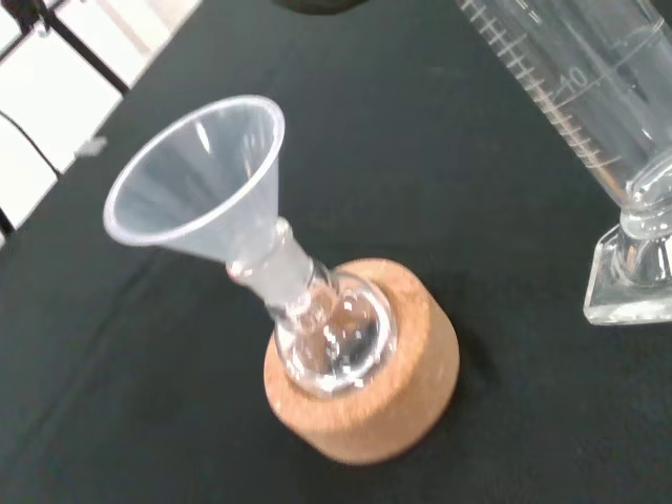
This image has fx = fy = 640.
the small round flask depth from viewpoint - 25 cm.
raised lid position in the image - No raised lid visible.
